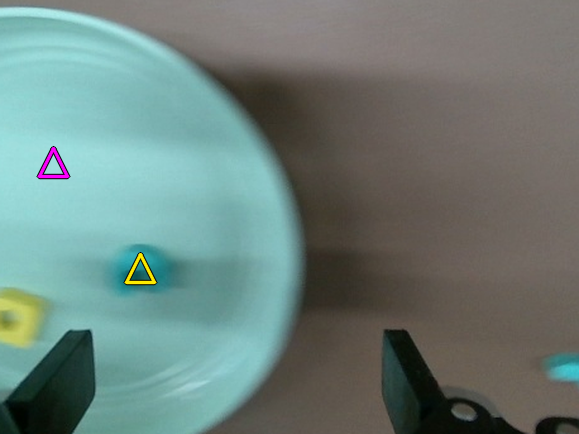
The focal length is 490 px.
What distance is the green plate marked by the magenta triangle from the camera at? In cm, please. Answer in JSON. {"value_cm": 21}
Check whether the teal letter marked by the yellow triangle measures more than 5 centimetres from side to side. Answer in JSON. {"value": false}
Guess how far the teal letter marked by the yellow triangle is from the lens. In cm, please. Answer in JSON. {"value_cm": 21}
